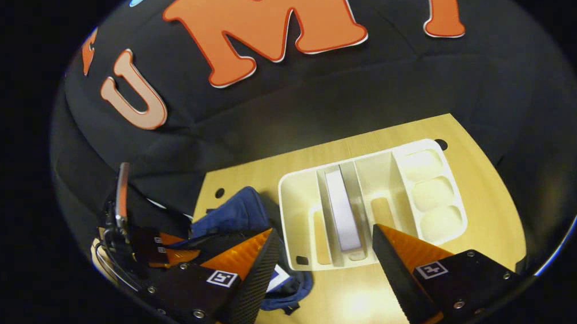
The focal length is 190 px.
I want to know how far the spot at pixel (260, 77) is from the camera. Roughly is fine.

approximately 352 mm

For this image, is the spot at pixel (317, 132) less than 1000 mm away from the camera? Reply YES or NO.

YES

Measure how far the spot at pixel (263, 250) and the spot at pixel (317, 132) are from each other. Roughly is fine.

approximately 488 mm

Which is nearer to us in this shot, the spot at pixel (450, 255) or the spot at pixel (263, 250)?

the spot at pixel (450, 255)

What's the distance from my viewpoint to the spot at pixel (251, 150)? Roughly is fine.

approximately 619 mm

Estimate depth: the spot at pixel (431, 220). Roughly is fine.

approximately 232 mm

